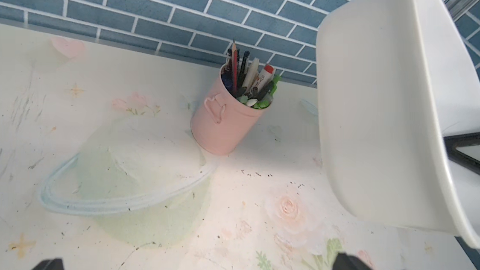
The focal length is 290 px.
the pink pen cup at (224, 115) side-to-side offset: Right: 40mm
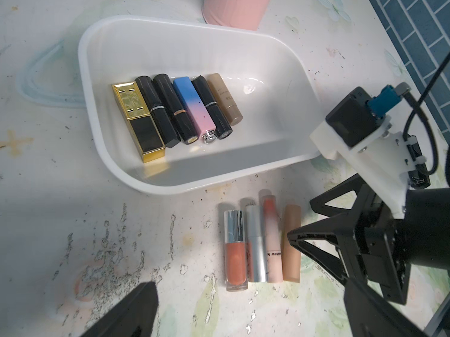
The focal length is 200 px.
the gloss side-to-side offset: Left: 15mm
